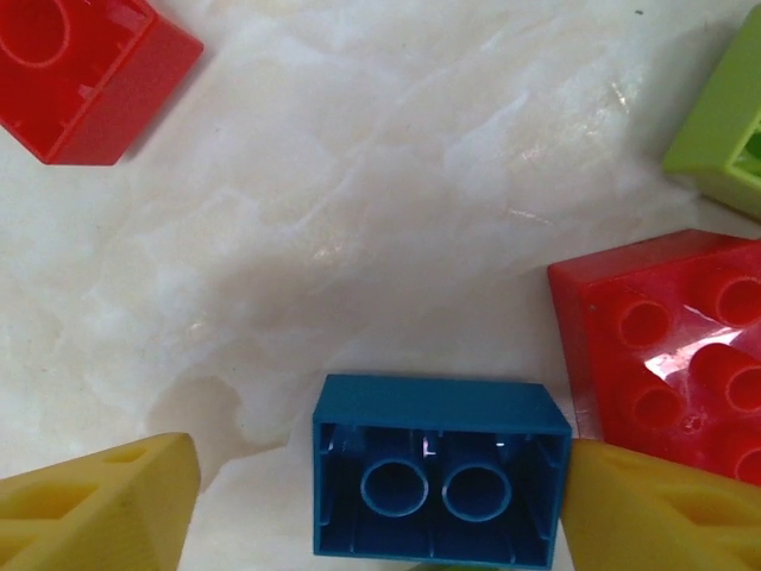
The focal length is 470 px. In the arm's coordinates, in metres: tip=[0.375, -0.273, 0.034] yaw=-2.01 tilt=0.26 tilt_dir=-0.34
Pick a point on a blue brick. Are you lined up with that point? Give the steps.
Blue brick: at (440, 470)
Spot straight below the gripper: (376, 460)
Error right in the image ≈ 0.012 m
Error up in the image ≈ -0.003 m
Image right, in the arm's axes = (cos(yaw), sin(yaw)) = (cos(-2.01), sin(-2.01)) = (-0.425, -0.905)
Image up, in the arm's axes = (-sin(yaw), cos(yaw)) = (0.905, -0.425)
Move = error right · image right + error up · image up = 0.012 · (-0.425, -0.905) + (-0.003) · (0.905, -0.425) = (-0.008, -0.010) m
Goal = tip + move = (0.375, -0.273) + (-0.008, -0.010) = (0.367, -0.283) m
Length of the move = √((-0.008)² + (-0.010)²) = 0.013 m
Lined up (within 0.02 m)? 0.013 < 0.02, so yes
